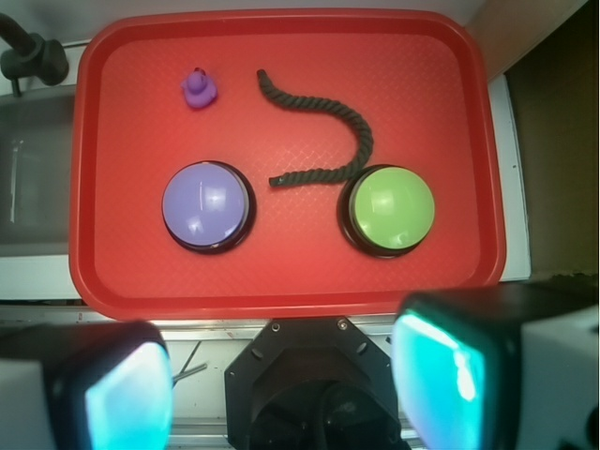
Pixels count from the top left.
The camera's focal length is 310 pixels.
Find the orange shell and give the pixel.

no orange shell visible

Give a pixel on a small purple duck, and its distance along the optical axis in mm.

(199, 89), 281 millimetres

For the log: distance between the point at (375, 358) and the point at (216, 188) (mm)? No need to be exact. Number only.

200

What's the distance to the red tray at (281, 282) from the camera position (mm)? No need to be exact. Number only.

288

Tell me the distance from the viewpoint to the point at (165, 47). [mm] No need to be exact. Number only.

304

